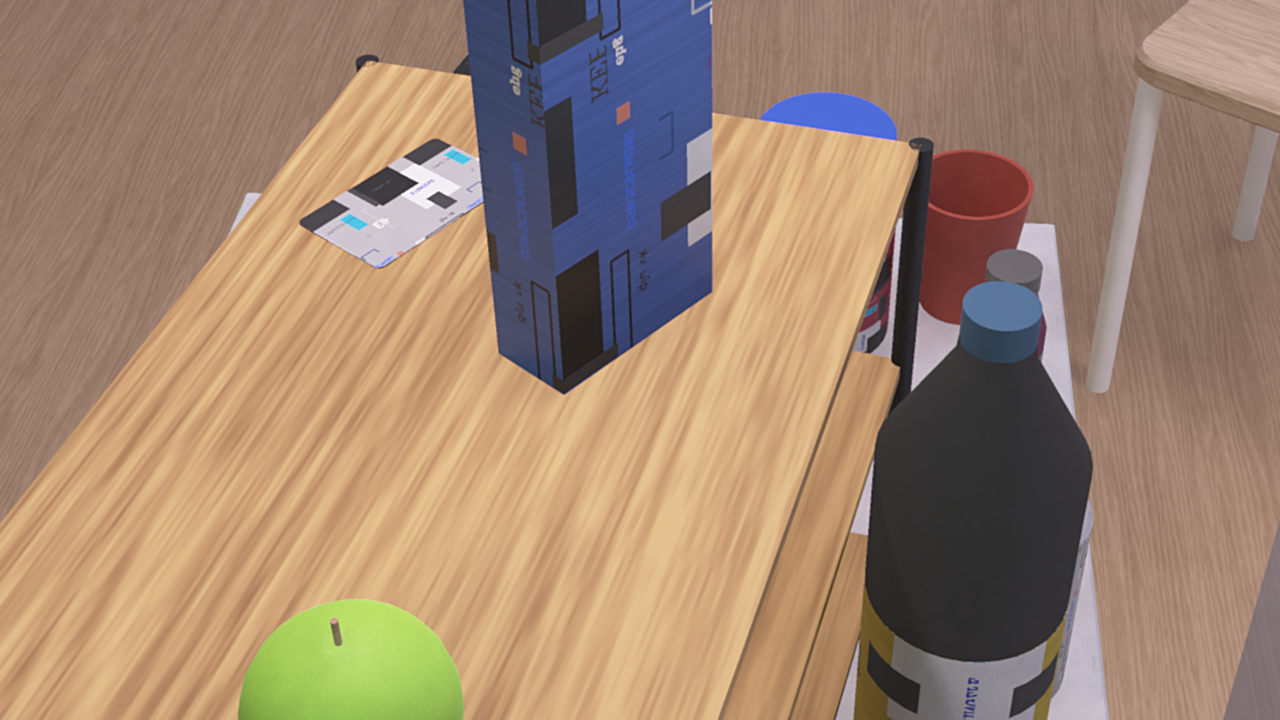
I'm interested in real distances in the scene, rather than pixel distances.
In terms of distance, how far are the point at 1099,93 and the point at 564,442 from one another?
215.4 centimetres

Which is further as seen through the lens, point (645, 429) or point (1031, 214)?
point (1031, 214)

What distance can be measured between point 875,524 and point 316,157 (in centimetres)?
31.1

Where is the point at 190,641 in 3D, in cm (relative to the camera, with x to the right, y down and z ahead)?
(-15.5, 9.7, 64.2)

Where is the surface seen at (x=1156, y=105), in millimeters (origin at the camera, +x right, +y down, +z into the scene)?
(543, -268, 1952)

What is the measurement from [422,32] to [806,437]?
7.471 ft

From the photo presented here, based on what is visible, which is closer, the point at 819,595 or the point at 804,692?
the point at 819,595

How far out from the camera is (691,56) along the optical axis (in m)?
0.694

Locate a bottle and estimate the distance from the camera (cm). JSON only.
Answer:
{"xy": [973, 528], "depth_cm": 72.4}

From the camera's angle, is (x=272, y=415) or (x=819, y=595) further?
(x=819, y=595)

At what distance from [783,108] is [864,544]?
0.867 ft

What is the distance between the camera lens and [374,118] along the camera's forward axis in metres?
0.887

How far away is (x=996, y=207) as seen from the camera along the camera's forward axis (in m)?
1.177

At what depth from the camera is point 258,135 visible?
2.681 m

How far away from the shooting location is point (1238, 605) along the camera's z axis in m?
1.958

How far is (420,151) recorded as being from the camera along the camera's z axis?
0.863 metres

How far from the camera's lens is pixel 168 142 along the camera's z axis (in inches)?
105.25

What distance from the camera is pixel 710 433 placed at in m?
0.714
